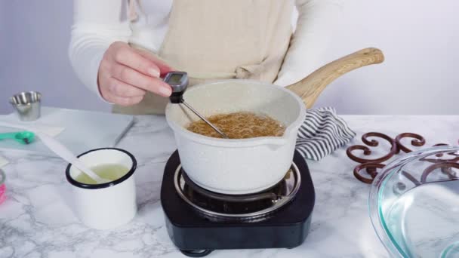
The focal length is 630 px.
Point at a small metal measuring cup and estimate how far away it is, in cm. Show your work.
Location: (27, 105)
Edge pixels: (15, 94), (38, 117)
Apparent size = √((38 − 15)² + (117 − 94)²) = 33 px
True size ≈ 5.2 cm
Depth = focal length × true size ÷ apparent size = 630 × 5.2 ÷ 33 = 99.3 cm
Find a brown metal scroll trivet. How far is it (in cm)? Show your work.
Location: (395, 150)
Edge pixels: (346, 153), (457, 161)
Apparent size = √((457 − 346)² + (161 − 153)²) = 111 px
True size ≈ 15.2 cm
Depth = focal length × true size ÷ apparent size = 630 × 15.2 ÷ 111 = 86.3 cm
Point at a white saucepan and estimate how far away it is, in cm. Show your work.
Location: (259, 151)
Edge pixels: (183, 167), (378, 50)
Apparent size = √((378 − 183)² + (167 − 50)²) = 227 px
True size ≈ 26.0 cm
Depth = focal length × true size ÷ apparent size = 630 × 26.0 ÷ 227 = 72.2 cm
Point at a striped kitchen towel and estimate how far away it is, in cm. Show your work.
Location: (322, 133)
Edge pixels: (298, 151), (342, 119)
Apparent size = √((342 − 298)² + (151 − 119)²) = 54 px
True size ≈ 7.9 cm
Depth = focal length × true size ÷ apparent size = 630 × 7.9 ÷ 54 = 92.2 cm
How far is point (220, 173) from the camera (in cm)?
70.0
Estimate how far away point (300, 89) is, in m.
0.819
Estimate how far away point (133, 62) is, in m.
0.768
